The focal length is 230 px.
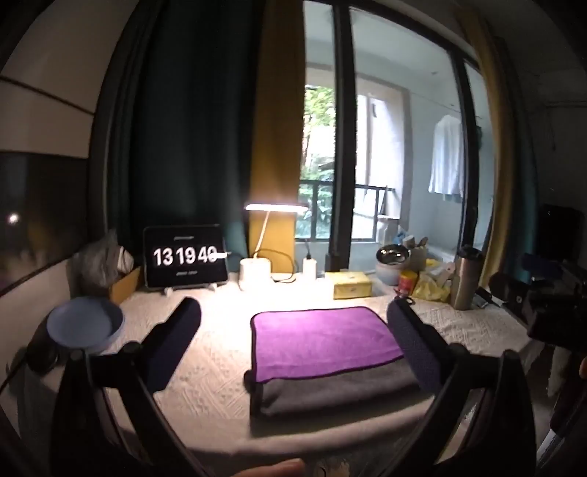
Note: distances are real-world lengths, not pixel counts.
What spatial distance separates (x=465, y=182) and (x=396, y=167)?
1.43m

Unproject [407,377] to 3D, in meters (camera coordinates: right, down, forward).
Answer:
(0.180, 0.219, 0.266)

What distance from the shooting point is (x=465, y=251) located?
1.544ft

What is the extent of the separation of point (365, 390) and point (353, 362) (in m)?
0.08

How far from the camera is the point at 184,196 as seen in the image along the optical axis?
0.63 meters

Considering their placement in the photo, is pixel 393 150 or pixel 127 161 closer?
pixel 127 161

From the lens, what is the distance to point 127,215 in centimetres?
57.8

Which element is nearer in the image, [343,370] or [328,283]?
[343,370]

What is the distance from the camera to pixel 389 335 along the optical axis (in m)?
0.41

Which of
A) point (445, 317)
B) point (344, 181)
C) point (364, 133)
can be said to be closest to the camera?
point (445, 317)

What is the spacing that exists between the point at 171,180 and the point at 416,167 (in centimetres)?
256.4

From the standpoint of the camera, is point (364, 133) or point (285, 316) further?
point (364, 133)

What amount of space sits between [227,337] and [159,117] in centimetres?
64.7

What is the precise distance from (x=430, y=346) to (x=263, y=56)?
75.2 cm

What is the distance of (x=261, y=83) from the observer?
54.4 centimetres

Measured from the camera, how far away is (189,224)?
651mm

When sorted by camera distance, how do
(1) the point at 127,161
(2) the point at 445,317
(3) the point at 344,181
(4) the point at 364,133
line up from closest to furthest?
(2) the point at 445,317 → (1) the point at 127,161 → (3) the point at 344,181 → (4) the point at 364,133

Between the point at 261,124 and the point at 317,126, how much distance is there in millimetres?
765

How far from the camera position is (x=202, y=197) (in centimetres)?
64.8

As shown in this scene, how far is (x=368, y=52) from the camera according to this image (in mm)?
1779

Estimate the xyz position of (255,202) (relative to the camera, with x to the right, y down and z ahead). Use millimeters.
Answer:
(-79, -75, 488)

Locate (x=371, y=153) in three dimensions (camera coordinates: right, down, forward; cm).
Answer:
(87.4, -90.4, 222.8)

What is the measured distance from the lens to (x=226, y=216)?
0.66m
